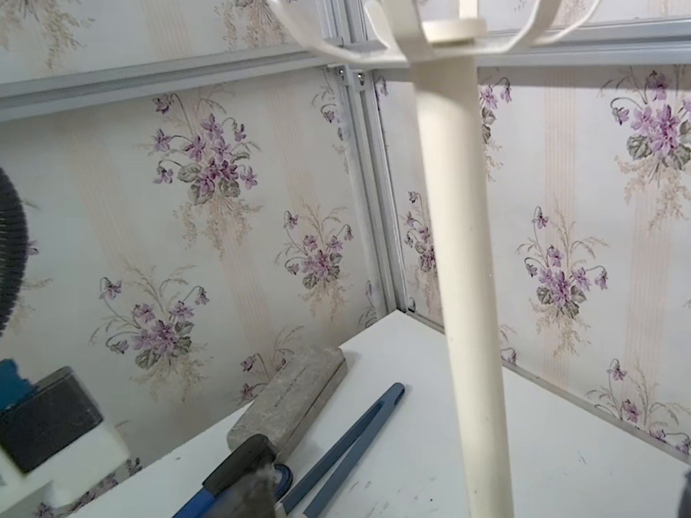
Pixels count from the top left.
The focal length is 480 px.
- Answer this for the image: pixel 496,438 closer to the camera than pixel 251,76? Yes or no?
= Yes
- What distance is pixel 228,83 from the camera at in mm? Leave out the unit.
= 630
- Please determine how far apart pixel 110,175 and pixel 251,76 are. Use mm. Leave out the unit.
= 183
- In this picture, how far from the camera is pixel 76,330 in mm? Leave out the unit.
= 619
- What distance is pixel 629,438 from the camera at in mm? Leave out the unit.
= 468
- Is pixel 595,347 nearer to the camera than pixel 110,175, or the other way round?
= pixel 595,347
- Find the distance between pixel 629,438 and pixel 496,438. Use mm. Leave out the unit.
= 402
